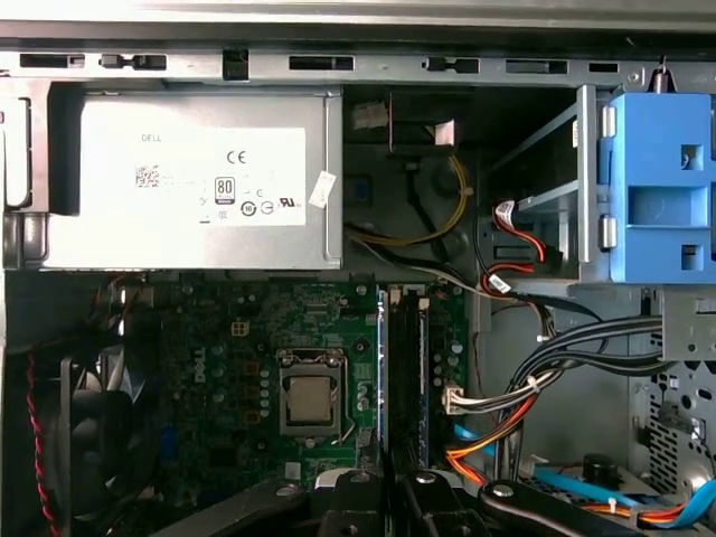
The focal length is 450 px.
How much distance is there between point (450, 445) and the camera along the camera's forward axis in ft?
1.033

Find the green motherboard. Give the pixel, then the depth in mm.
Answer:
[224,370], 335 mm

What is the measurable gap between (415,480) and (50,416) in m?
0.169

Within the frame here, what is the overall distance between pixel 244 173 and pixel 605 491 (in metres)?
0.317

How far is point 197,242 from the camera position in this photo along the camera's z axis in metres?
0.194

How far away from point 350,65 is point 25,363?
0.626 feet

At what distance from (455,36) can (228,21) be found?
0.092 meters

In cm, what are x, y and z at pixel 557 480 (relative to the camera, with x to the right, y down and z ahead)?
(14.7, 15.1, 32.1)

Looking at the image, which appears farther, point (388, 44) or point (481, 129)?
point (481, 129)

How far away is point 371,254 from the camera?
1.137 feet

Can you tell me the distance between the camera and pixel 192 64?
0.184 m

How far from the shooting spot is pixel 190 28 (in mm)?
178

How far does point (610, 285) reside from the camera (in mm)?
199

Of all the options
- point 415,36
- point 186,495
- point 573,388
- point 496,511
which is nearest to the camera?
point 496,511

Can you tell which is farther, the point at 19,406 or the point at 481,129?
the point at 481,129

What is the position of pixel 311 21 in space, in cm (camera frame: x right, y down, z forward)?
(-1.8, -10.2, 17.8)

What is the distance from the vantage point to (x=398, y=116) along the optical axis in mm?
197

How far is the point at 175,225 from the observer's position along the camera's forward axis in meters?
0.194
